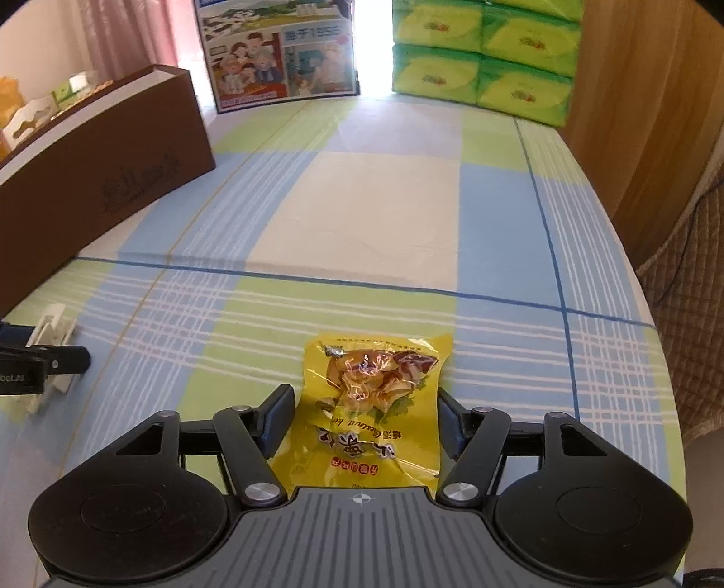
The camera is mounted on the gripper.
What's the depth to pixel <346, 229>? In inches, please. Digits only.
9.8
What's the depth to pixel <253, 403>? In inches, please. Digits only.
6.8
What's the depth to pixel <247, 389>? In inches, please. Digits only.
7.0
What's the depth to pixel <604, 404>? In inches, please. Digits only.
6.3
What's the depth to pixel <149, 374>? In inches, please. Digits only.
7.2
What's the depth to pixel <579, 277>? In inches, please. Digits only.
8.5
